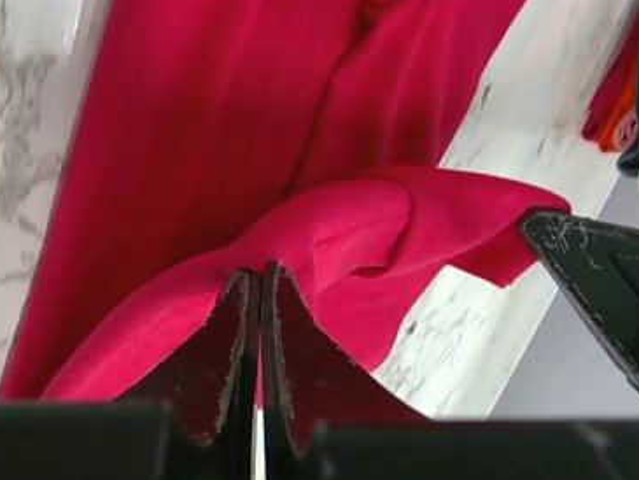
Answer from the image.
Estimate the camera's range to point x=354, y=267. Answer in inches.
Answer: 9.4 in.
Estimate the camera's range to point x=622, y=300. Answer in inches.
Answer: 11.7 in.
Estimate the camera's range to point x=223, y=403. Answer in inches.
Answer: 3.1 in.
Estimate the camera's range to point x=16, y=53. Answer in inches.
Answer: 6.0 in.
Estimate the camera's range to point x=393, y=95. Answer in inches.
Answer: 10.4 in.
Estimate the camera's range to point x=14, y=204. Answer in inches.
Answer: 6.8 in.
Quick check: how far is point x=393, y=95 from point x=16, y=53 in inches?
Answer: 5.9 in.
